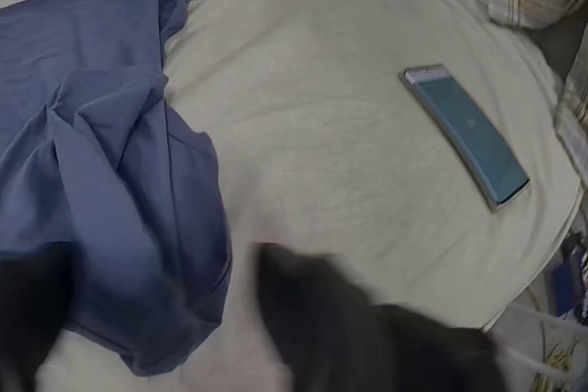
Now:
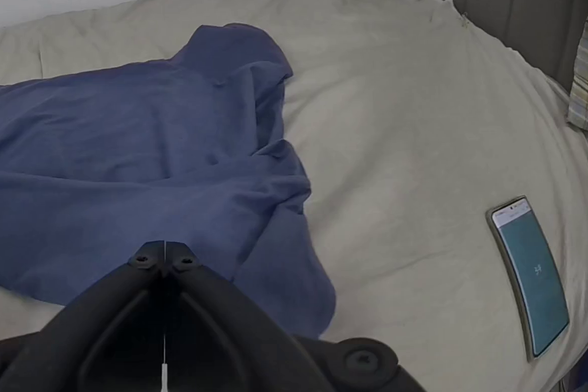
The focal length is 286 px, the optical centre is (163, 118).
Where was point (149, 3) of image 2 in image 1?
out of view
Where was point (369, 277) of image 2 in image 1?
[272, 110]
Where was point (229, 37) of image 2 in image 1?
out of view
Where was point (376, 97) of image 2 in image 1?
out of view
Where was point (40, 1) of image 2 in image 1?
out of view
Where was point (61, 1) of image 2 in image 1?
out of view
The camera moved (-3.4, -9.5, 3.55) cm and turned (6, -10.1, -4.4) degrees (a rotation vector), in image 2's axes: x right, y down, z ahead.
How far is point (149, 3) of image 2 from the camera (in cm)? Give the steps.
Match in image 1: out of view, so can't triangulate
Estimated depth ~ 88.8 cm
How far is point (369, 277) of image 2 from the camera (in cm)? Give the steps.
Match in image 1: (272, 110)
Lens distortion: too large to triangulate
Estimated depth ~ 15.5 cm
